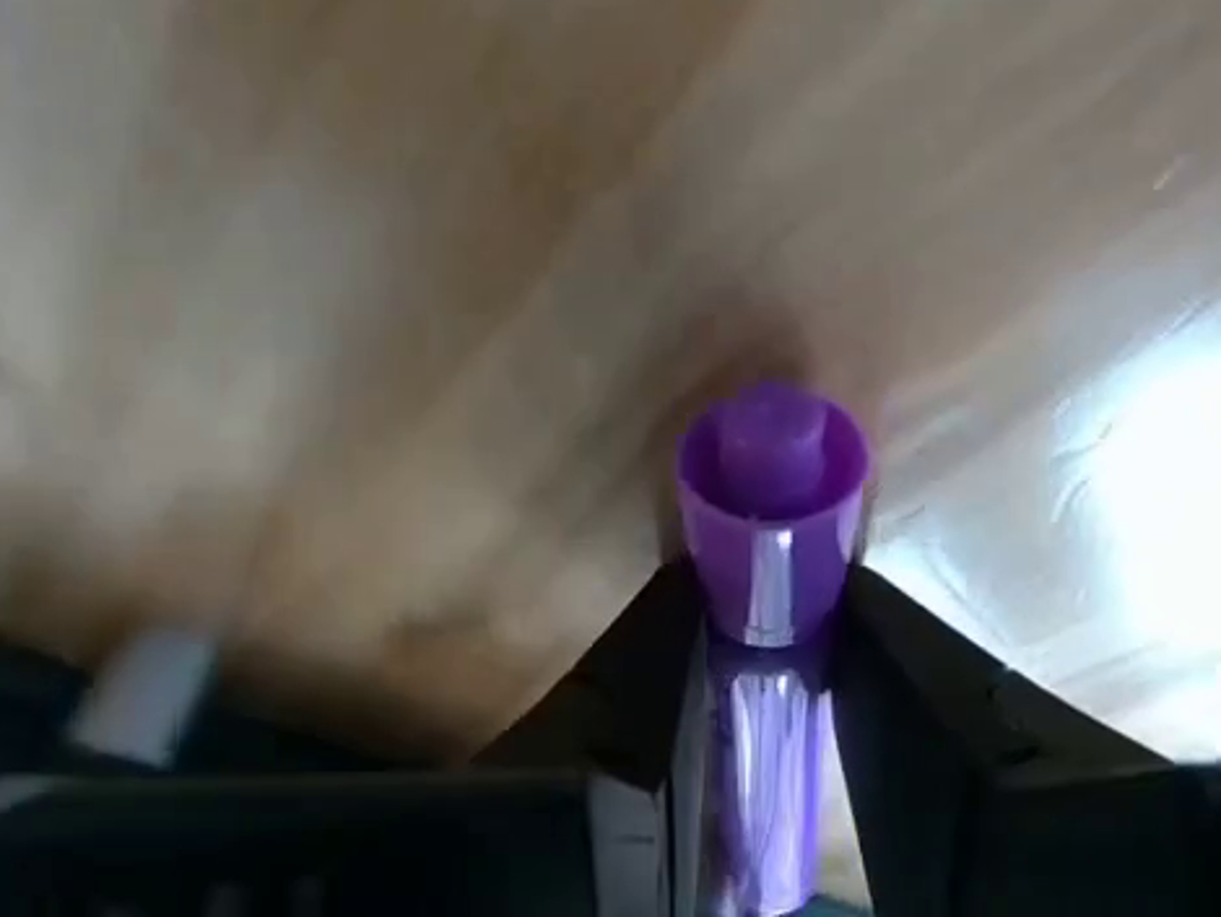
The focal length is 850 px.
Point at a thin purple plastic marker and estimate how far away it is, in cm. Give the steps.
Pixel: (775, 445)
Endpoints: (684, 515), (858, 515)
Size in the image = 858 - 684 = 174 px
Physical size ~ 1.8 cm
Depth = focal length * physical size / size in the image = 850 * 1.8 / 174 = 8.8 cm
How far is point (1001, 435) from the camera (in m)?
0.09
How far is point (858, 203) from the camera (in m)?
0.07
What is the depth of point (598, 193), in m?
0.07
